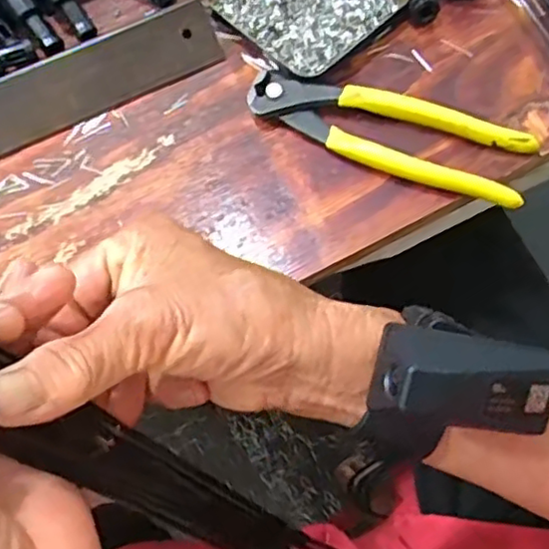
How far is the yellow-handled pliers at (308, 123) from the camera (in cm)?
38.6
